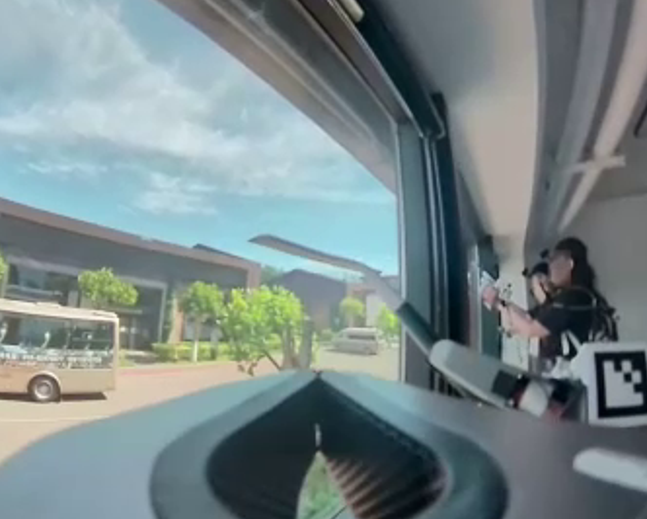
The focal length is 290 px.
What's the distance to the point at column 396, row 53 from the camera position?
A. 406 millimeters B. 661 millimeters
A
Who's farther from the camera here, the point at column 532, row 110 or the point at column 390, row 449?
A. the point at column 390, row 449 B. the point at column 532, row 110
B
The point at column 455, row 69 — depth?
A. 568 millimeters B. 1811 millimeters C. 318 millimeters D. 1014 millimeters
A
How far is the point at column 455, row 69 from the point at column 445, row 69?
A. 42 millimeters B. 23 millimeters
B
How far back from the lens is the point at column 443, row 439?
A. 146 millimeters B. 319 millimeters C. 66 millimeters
C
